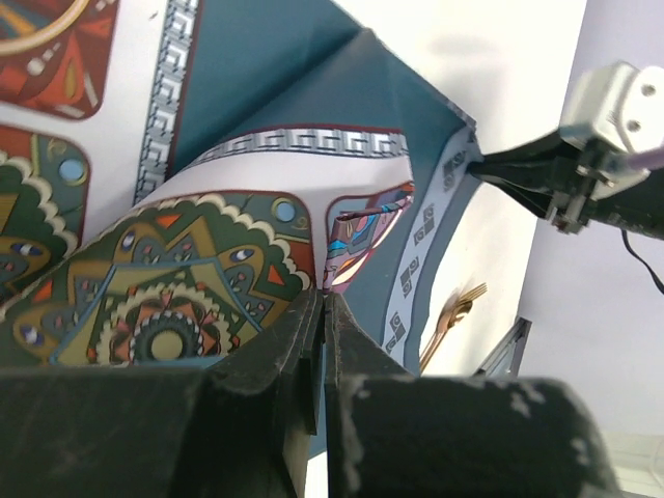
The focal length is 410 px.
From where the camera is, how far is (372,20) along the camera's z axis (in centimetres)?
24.3

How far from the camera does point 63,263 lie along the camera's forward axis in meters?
0.139

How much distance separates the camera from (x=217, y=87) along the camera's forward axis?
180mm

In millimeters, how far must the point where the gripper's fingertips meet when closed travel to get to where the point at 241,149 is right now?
63

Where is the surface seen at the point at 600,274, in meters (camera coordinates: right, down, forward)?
(0.465, 0.038, 0.708)

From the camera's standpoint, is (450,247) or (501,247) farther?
(501,247)

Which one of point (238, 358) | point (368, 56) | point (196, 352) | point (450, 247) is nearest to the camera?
point (238, 358)

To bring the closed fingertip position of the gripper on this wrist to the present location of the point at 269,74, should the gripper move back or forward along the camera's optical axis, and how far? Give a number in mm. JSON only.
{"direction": "forward", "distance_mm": 49}

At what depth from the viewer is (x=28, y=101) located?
0.431ft

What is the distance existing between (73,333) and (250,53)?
13.9 cm

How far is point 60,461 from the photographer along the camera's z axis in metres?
0.030

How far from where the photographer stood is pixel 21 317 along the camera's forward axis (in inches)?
5.11

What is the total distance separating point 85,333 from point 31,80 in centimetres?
8.4

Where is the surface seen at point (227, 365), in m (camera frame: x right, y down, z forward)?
(-0.021, 0.022, 0.080)

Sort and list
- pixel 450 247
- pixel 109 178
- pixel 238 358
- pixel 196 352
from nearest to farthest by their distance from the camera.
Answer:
1. pixel 238 358
2. pixel 196 352
3. pixel 109 178
4. pixel 450 247

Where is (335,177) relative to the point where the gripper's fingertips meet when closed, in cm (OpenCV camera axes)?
(0.4, -4.4, 0.0)

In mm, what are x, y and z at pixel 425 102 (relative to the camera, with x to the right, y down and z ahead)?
(69, -116, 312)

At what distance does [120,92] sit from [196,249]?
0.228 feet

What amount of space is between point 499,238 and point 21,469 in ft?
1.929

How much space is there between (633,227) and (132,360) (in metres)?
0.316

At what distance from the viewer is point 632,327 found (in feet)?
2.284

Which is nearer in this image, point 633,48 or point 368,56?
point 368,56

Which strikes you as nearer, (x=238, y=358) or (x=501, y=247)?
(x=238, y=358)

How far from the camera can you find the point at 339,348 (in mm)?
90

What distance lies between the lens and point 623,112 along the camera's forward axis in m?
0.203

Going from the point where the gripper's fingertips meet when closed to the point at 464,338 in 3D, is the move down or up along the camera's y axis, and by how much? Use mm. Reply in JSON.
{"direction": "down", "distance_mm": 105}

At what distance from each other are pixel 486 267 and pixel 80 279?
0.509 metres
